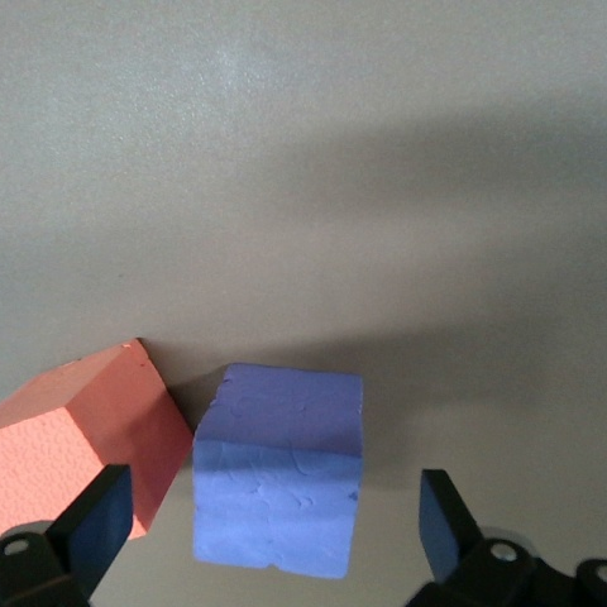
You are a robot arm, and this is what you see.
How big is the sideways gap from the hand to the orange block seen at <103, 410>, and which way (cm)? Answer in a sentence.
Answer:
The side-to-side move that centers the gripper on the orange block seen at <103, 410> is 6.7cm to the left.
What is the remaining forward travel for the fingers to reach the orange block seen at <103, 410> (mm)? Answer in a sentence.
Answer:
The axial distance from the jaws to the orange block seen at <103, 410> is 22mm.
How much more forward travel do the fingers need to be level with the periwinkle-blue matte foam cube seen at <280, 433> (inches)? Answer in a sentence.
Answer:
The forward offset of the periwinkle-blue matte foam cube seen at <280, 433> from the gripper's fingertips along the tool axis is 0.6in.
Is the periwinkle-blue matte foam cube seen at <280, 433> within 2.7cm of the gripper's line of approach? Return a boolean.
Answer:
true
